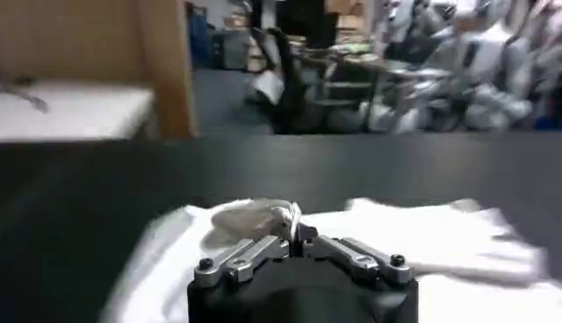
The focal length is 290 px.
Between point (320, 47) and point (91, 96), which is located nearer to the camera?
point (91, 96)

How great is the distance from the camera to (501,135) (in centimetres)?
69.1

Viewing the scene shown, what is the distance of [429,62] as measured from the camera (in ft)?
5.829

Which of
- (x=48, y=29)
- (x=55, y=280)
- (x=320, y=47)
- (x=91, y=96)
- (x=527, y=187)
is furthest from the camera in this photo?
(x=320, y=47)

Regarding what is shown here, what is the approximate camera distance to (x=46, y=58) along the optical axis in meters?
1.127

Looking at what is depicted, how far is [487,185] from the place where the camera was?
0.476 meters

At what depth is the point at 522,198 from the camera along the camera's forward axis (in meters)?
0.443

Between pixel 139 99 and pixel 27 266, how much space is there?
2.338 ft

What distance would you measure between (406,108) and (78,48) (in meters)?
1.768

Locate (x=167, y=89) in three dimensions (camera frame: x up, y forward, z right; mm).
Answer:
(269, 1083, -418)

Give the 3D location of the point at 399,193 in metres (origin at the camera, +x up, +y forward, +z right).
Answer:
(-0.049, 0.444, 0.186)

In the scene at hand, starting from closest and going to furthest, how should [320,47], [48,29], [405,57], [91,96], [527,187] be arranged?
1. [527,187]
2. [91,96]
3. [48,29]
4. [405,57]
5. [320,47]

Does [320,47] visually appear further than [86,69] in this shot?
Yes

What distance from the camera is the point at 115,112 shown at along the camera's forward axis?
77.8 cm

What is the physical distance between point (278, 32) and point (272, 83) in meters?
2.017

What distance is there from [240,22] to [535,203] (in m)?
6.236

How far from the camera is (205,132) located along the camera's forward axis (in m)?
2.982

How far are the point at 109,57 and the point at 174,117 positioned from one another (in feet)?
1.260

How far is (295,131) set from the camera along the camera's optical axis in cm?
170.2

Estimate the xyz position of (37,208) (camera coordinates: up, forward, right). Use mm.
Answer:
(-61, 379, -318)

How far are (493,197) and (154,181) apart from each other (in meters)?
0.528

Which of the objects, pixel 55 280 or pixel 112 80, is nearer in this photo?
pixel 55 280

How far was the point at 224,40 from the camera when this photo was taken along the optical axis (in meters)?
5.746
